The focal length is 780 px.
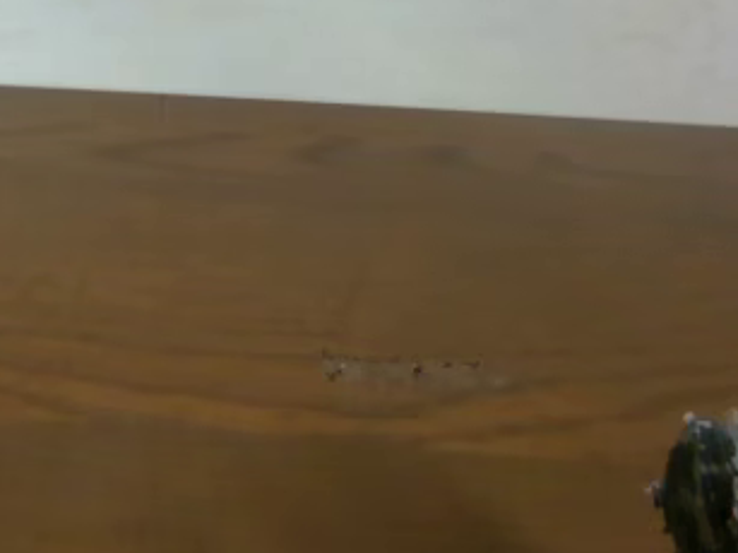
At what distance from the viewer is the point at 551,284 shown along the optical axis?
439mm

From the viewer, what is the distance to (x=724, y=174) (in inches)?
22.59

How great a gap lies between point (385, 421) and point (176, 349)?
0.102 metres

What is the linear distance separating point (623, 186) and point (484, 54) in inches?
5.67

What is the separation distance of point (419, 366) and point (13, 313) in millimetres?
199

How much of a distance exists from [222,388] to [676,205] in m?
0.331

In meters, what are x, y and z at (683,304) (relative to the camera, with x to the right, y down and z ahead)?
(0.163, 0.014, 0.438)

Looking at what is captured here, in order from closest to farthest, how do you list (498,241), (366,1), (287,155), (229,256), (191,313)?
(191,313)
(229,256)
(498,241)
(287,155)
(366,1)

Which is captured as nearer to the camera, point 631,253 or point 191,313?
point 191,313

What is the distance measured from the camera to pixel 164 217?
1.483ft

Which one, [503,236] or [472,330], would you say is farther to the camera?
[503,236]

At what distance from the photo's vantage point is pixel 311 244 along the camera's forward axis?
44.7 cm

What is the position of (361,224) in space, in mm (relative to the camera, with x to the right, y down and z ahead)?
(-6, -31, 467)

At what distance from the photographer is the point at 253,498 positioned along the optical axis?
29.8 centimetres

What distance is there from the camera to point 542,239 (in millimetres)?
476

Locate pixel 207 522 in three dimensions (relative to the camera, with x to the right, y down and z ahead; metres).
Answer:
(-0.060, 0.091, 0.288)

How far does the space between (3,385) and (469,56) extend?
41.5 centimetres

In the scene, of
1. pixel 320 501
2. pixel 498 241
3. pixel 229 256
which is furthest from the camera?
pixel 498 241

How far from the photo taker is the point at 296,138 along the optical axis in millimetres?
554

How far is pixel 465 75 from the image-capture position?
0.603 m

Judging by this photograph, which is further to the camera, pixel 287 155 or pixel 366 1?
pixel 366 1

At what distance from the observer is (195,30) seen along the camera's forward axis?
567 mm

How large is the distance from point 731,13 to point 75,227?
486 mm
